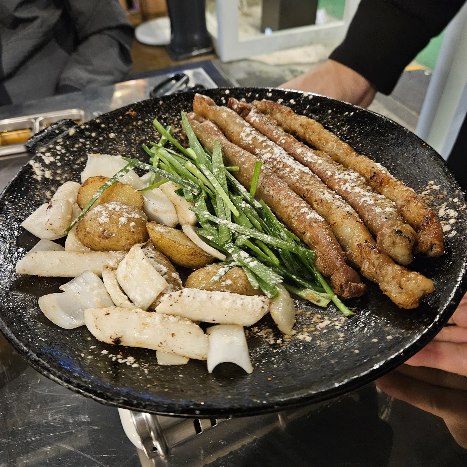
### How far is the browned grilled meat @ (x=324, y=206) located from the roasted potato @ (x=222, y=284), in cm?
About 8.6 centimetres.

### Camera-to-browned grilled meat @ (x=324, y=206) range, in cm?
About 36.0 centimetres.

